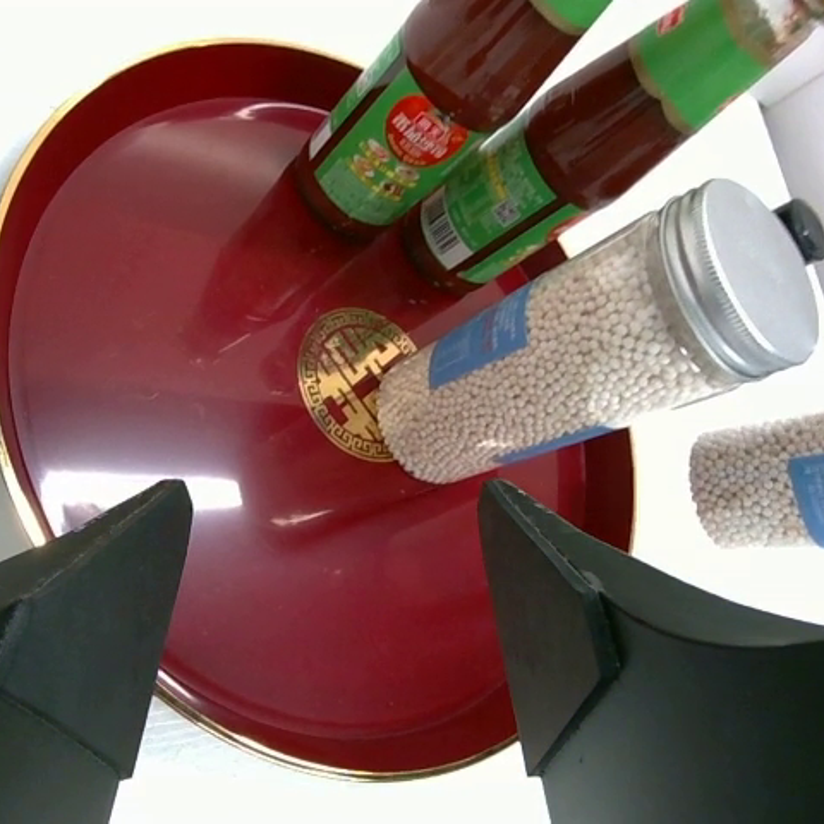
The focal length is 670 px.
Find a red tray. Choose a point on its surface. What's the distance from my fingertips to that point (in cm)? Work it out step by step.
Where the fingertips would meet: at (331, 496), depth ≈ 14.9 cm
Red tray: at (333, 648), depth ≈ 24.4 cm
Forward = object depth - fingertip depth = 24.4 - 14.9 = 9.5 cm
Right of the fingertips ≈ -0.2 cm
Down from the fingertips ≈ 6.6 cm
Straight-line distance = √(forward² + right² + down²) = √(9.5² + (-0.2)² + 6.6²) = 11.6 cm
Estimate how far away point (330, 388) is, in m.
0.277
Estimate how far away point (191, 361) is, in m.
0.246
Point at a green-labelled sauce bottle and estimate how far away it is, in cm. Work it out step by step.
Location: (618, 115)
Edge pixels: (590, 65), (662, 159)
Span in pixels = √((662 - 590)² + (159 - 65)²) = 118 px
True span ≈ 4.4 cm
Depth = focal length × true span / span in pixels = 670 × 4.4 / 118 = 25.0 cm
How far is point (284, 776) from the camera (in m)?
0.224
